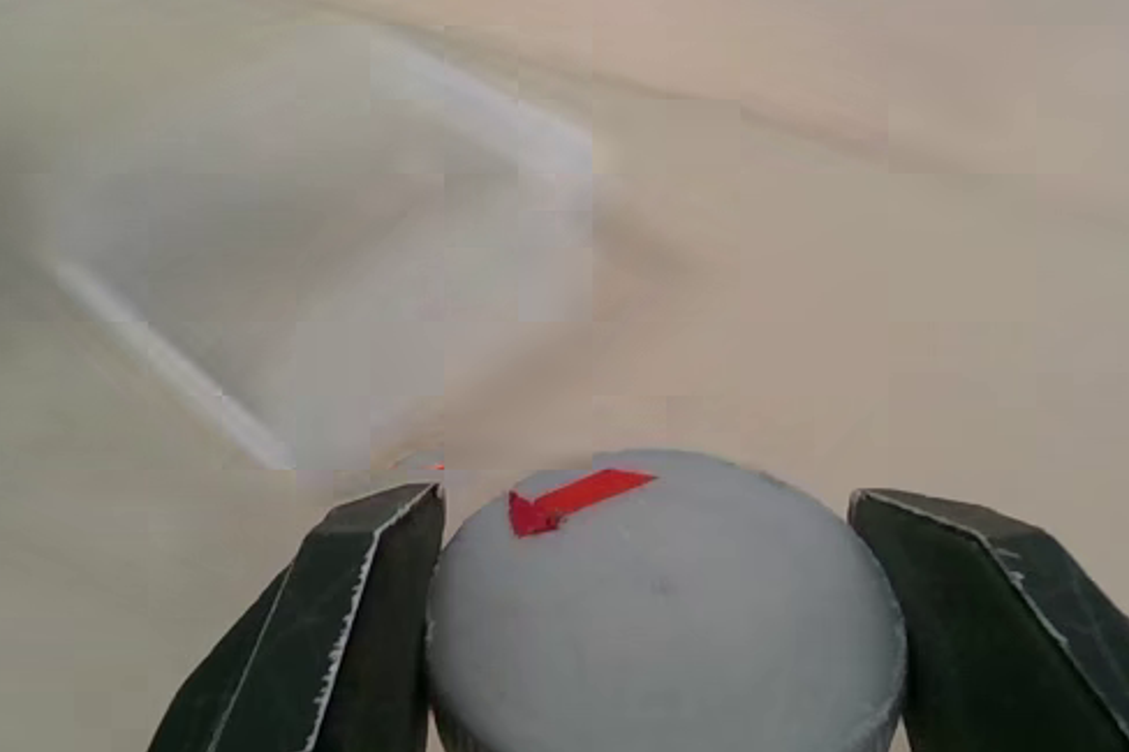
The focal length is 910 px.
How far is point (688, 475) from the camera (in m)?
0.10
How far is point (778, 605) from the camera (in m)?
0.08
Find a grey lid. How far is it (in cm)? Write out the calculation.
Position in the image: (667, 674)
Endpoints: (429, 661), (903, 661)
Size in pixels = 903 - 429 = 474 px
Physical size ≈ 4.3 cm
Depth = focal length · physical size / size in pixels = 910 · 4.3 / 474 = 8.3 cm
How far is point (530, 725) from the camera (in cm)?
7.5
